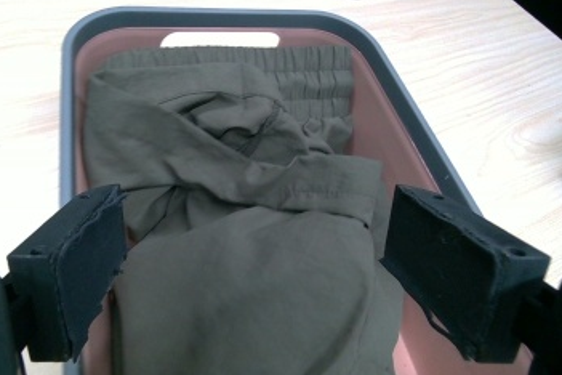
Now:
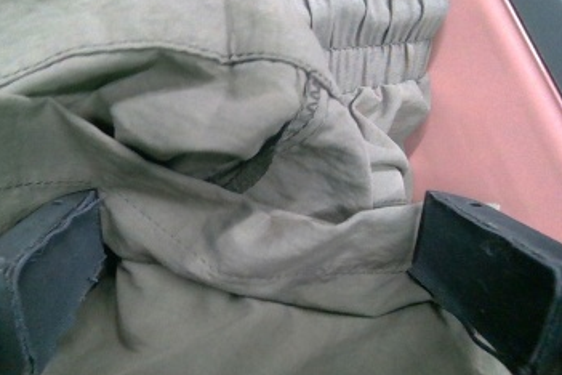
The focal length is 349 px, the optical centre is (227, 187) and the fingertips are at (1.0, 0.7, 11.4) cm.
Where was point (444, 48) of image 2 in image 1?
[357, 106]
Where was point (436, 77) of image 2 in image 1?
[355, 119]
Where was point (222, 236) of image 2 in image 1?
[239, 176]
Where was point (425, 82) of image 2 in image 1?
[347, 119]
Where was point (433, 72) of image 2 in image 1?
[353, 116]
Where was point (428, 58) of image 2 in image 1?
[347, 108]
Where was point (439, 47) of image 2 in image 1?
[354, 105]
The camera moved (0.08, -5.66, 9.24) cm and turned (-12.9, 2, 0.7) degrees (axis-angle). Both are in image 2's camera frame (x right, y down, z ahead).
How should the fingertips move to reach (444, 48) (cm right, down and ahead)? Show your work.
Match in image 1: (357, 106)
Lens distortion: small
With the camera's turn undone = (357, 106) rotated by (12.9, -2, -0.7) degrees = (352, 17)
Disparity in x = 352 - 444 = -92 px
Pixels from centre = 352 - 227 = 125 px
Depth = (focal length · move right - pixels from centre · move ahead) / disparity = (349 · 0.08 - 125 · 9.24) / (-92) = (27.92 - 1155) / (-92) = -1127.08 / (-92) = 12.3 cm
Right of the camera = (x - centre x) · depth / focal length = (444 - 227) · 12.3 / 349 = 7.6 cm
Down from the camera = (y - centre y) · depth / focal length = (48 - 187) · 12.3 / 349 = -4.9 cm
Offset = (right, down, depth) - fingertips = (7.6, -4.9, 12.3) - (1.0, 0.7, 11.4) = (6.6, -5.6, 0.9) cm
Between the fingers? no
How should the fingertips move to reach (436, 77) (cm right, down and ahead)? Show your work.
Match in image 1: (355, 119)
Lens distortion: small
With the camera's turn undone = (355, 119) rotated by (12.9, -2, -0.7) degrees = (349, 32)
Disparity in x = 349 - 436 = -87 px
Pixels from centre = 349 - 227 = 122 px
Depth = (focal length · move right - pixels from centre · move ahead) / disparity = (349 · 0.08 - 122 · 9.24) / (-87) = (27.92 - 1127.28) / (-87) = -1099.36 / (-87) = 12.6 cm
Right of the camera = (x - centre x) · depth / focal length = (436 - 227) · 12.6 / 349 = 7.5 cm
Down from the camera = (y - centre y) · depth / focal length = (77 - 187) · 12.6 / 349 = -4.0 cm
Offset = (right, down, depth) - fingertips = (7.5, -4.0, 12.6) - (1.0, 0.7, 11.4) = (6.5, -4.7, 1.2) cm
Between the fingers? no
